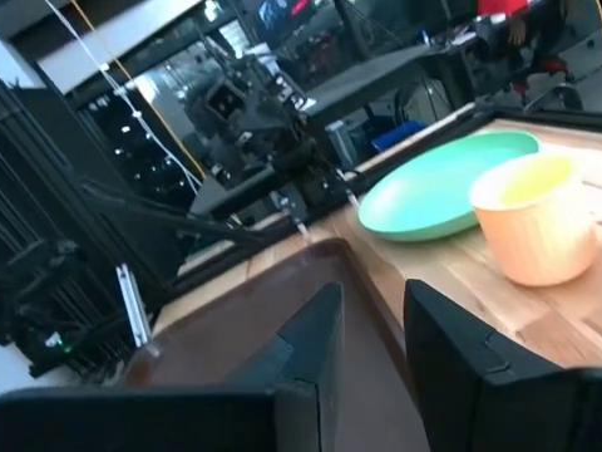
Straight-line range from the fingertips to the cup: 24.4 cm.
